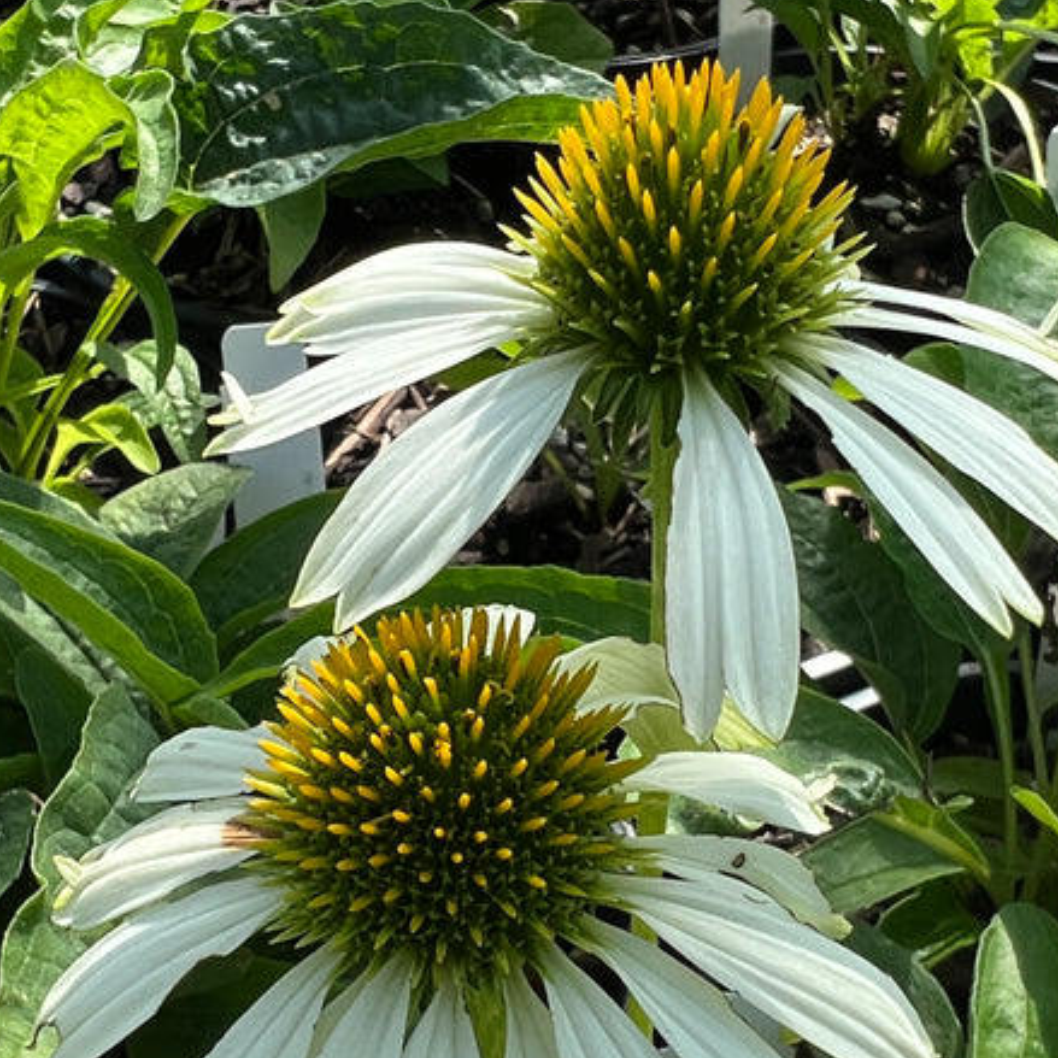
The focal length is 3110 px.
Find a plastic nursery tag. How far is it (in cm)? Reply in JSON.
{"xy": [285, 454], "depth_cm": 50.8}
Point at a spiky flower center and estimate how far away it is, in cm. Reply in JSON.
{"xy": [439, 794], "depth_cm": 31.1}
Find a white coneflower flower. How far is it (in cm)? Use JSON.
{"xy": [685, 360], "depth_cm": 32.3}
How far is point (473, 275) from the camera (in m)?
0.332
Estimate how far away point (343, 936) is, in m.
0.307
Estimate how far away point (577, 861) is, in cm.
31.1
